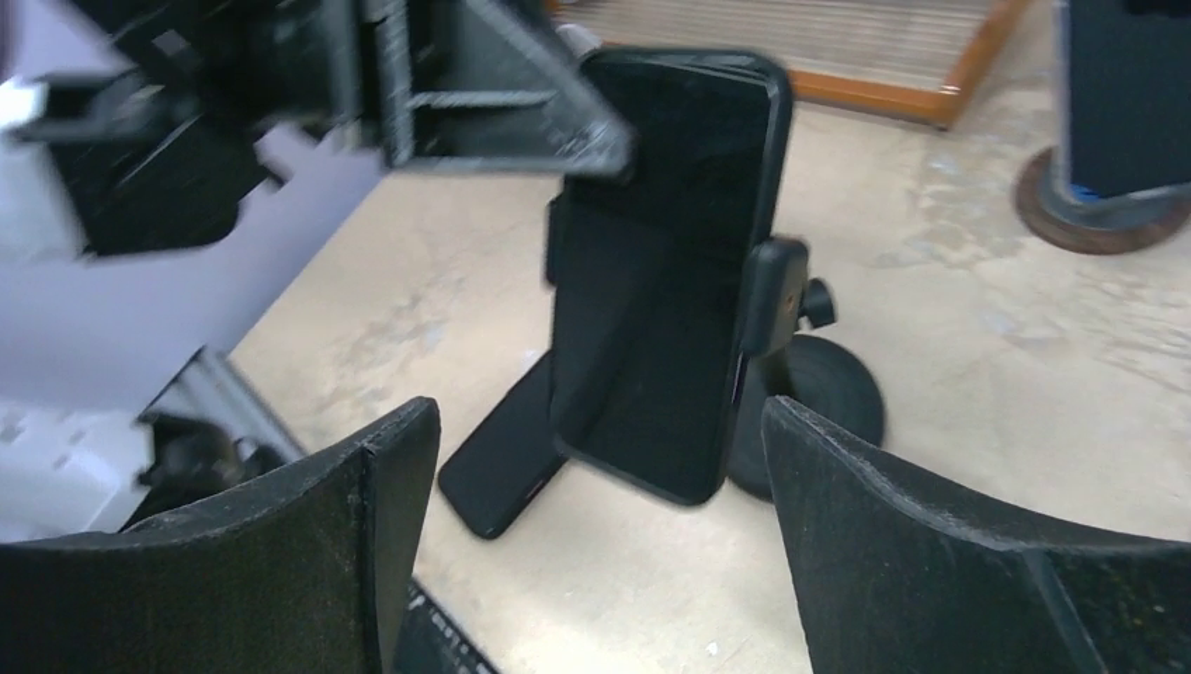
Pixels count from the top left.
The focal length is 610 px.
Tip to tip, the phone at (667, 225) measures about 142mm.
The distance from the camera to the phone at (667, 225) is 193mm.
The estimated depth of the round stand at (1089, 230) from the camera is 369mm.
Between the phone at (667, 225) and the round stand at (1089, 230), the distance is 329mm.
